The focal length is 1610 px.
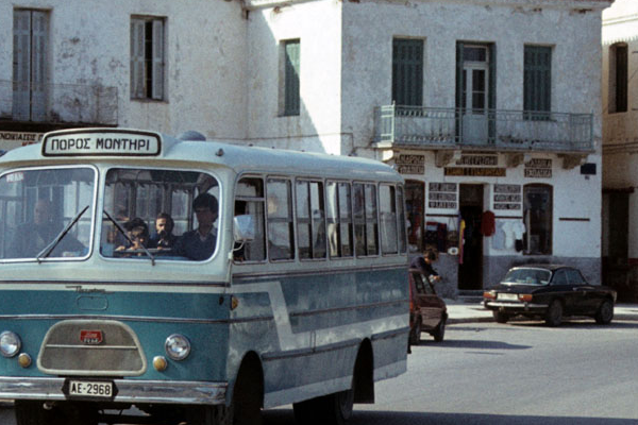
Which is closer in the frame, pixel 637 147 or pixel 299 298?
pixel 299 298

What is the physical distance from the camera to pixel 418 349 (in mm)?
29620

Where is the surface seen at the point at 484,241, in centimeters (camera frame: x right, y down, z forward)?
(470, 84, 4636)

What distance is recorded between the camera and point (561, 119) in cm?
4727

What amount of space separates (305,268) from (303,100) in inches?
1202

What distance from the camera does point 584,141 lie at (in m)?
47.2

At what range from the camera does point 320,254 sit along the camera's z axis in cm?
1568

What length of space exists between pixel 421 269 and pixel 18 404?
20.7 metres

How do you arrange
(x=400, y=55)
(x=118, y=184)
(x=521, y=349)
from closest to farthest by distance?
1. (x=118, y=184)
2. (x=521, y=349)
3. (x=400, y=55)

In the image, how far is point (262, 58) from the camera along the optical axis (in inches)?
1837

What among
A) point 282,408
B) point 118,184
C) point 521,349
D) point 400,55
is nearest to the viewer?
point 118,184

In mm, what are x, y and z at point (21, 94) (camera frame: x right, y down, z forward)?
(-7862, -3144, 42370)

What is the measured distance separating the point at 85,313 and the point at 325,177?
3444 mm

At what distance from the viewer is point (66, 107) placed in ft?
142

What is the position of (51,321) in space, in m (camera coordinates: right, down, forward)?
(-2.26, 0.92, 13.52)

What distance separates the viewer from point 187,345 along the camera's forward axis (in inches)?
519

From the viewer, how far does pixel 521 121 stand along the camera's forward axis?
153 ft

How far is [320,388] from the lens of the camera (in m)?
15.6

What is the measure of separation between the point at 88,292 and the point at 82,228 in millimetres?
581

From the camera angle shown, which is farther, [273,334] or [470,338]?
[470,338]

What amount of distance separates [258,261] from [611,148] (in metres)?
37.7

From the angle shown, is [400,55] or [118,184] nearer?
[118,184]

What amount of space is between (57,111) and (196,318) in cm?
3049
